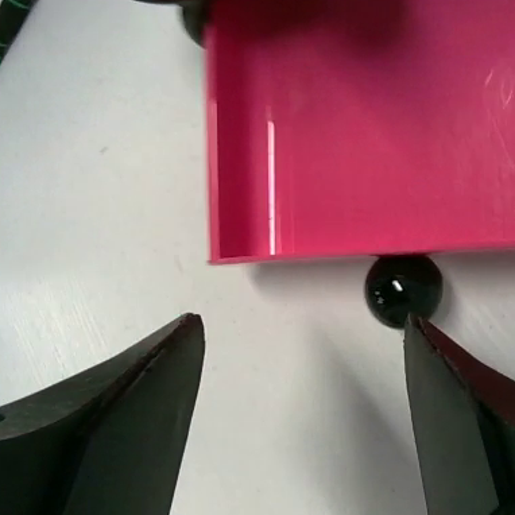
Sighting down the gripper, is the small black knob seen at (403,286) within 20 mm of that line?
No.
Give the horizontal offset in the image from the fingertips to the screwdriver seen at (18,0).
Left by 221 mm.
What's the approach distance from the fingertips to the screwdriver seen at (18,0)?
311 mm.
